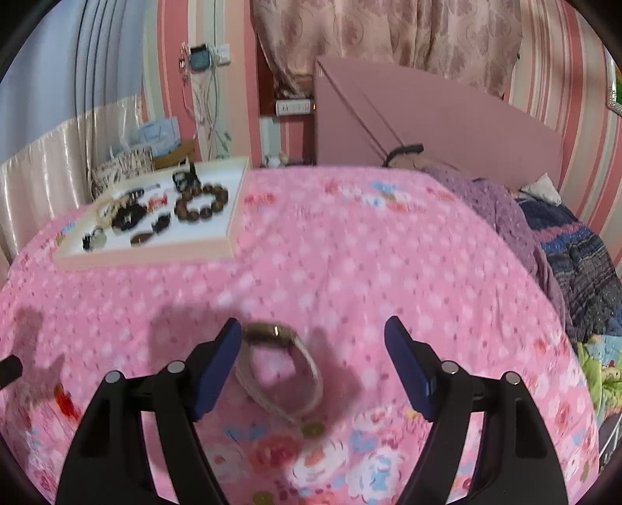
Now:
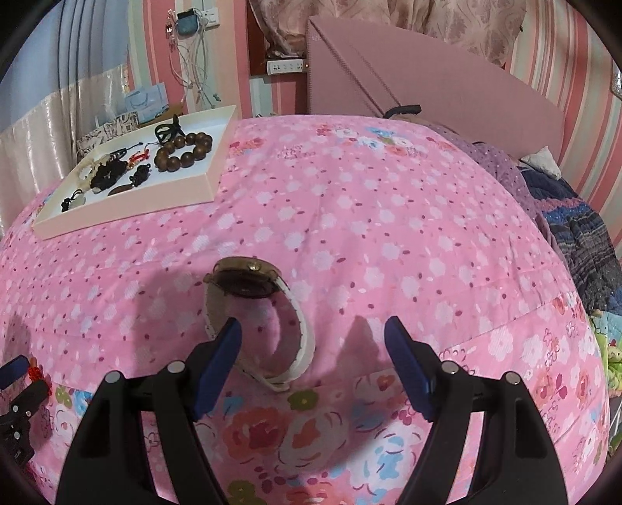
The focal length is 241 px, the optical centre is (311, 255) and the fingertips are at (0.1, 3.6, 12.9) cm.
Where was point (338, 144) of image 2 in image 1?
[344, 204]
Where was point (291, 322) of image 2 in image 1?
[304, 370]
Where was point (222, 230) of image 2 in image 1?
[243, 288]
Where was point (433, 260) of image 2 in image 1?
[423, 316]
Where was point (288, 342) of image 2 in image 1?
[302, 386]
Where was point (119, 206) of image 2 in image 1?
[143, 254]
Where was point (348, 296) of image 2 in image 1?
[349, 350]
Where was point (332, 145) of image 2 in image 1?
[338, 205]
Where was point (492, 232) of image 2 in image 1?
[480, 285]
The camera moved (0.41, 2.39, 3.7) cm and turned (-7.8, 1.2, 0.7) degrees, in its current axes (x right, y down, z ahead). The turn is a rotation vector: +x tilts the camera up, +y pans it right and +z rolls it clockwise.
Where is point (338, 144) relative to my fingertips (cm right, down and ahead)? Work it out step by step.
Same point in image 1: (344, 204)
Lens distortion: too large to triangulate
Depth ≈ 28.1 cm
Right of the camera ≈ 3.5 cm
Down from the camera ≈ -14.1 cm
Offset = (right, down, depth) - fingertips = (3.5, -14.1, 28.1) - (0.1, 3.6, 12.9) = (3.4, -17.7, 15.2) cm
Would the fingertips close on that exact spot? no
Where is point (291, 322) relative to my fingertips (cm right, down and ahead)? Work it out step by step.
Same point in image 1: (304, 370)
Lens distortion: small
With the camera's turn undone = (304, 370) rotated by (7.8, -1.2, -0.7) degrees = (301, 332)
Shift in x = 301 - 291 = 10 px
Pixels from centre = 301 - 311 = -10 px
Depth = (focal length × move right - pixels from centre × move ahead) / shift = (241 × 0.41 - (-10) × 3.7) / 10 = (98.81 - (-37)) / 10 = 135.81 / 10 = 13.6 cm
Right of the camera = (x - centre x) × depth / focal length = (291 - 311) × 13.6 / 241 = -1.1 cm
Down from the camera = (y - centre y) × depth / focal length = (322 - 255) × 13.6 / 241 = 3.8 cm
Offset = (right, down, depth) - fingertips = (-1.1, 3.8, 13.6) - (0.1, 3.6, 12.9) = (-1.2, 0.2, 0.7) cm
Would the fingertips close on that exact spot? maybe
